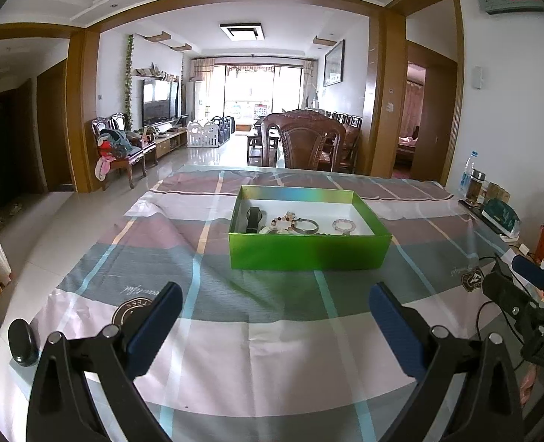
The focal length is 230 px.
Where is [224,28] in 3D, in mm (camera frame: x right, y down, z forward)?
(-874, -3465, 3001)

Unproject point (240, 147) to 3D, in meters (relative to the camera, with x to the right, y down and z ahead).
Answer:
(-0.677, -1.575, 4.738)

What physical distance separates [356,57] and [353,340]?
11.818 feet

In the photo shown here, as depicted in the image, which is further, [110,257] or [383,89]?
[383,89]

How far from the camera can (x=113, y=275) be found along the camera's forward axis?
1.069 feet

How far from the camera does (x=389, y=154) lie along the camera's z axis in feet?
7.214

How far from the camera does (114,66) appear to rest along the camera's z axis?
231.4 cm

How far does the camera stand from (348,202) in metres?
0.541

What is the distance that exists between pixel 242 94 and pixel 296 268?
5947 mm

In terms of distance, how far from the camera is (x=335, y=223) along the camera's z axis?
52.6 centimetres

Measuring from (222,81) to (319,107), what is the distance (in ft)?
8.458

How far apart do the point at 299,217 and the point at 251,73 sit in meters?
5.855

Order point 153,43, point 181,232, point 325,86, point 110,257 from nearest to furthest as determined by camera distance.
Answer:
point 110,257
point 181,232
point 153,43
point 325,86

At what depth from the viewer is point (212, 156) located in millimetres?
4047

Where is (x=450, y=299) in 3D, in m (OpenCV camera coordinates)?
(0.327, 0.146, 0.309)

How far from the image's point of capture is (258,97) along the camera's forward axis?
17.371ft

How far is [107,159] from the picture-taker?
2359 mm

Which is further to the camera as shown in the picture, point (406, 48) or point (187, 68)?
point (187, 68)

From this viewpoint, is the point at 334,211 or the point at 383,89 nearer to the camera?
the point at 334,211

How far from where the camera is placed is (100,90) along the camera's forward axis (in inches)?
87.77

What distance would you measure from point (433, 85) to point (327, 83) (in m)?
2.331

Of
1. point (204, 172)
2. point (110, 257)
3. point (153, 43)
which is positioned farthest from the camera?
point (153, 43)

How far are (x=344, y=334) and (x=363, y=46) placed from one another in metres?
3.402
